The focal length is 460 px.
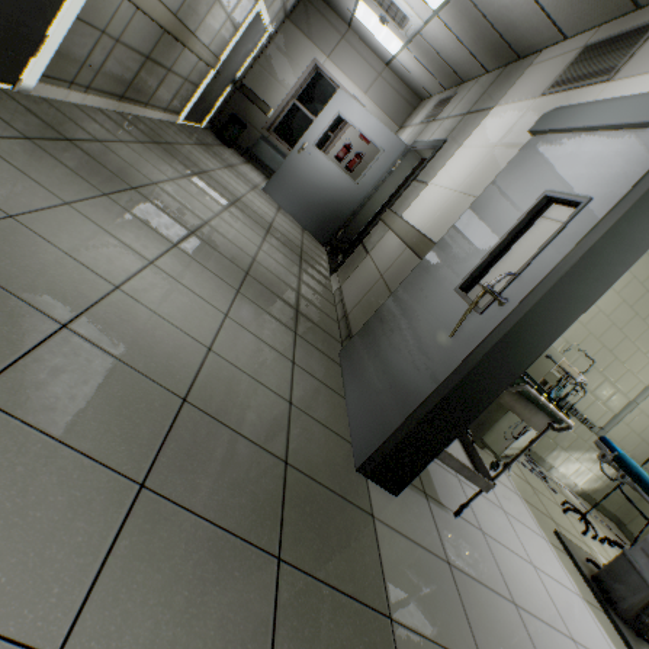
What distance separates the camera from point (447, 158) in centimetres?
498

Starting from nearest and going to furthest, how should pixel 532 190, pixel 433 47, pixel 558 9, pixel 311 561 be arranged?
pixel 311 561
pixel 532 190
pixel 558 9
pixel 433 47

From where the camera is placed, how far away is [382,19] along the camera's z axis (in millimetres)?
7186

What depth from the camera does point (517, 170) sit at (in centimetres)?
299

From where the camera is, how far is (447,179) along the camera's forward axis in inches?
177

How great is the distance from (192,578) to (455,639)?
3.83 feet

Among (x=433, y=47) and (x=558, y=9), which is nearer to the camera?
(x=558, y=9)

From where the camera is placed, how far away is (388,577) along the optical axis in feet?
6.03

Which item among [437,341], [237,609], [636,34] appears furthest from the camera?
[636,34]

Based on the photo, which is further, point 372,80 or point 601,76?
point 372,80

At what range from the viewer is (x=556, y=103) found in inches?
133

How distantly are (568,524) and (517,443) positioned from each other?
3.73ft

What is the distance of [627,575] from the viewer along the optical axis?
10.6ft

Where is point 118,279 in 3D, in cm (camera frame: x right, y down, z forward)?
(-97, -21, 229)

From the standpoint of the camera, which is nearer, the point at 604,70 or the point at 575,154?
the point at 575,154

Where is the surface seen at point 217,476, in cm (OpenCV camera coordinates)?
(-37, 53, 165)

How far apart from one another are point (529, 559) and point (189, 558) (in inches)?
101

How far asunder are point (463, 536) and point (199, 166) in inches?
202

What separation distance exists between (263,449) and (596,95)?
3.01 metres

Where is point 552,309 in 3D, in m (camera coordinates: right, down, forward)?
(1.06, -0.07, 2.07)

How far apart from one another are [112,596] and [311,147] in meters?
7.30

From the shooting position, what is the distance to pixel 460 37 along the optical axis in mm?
5701

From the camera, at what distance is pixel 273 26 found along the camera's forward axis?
343 inches
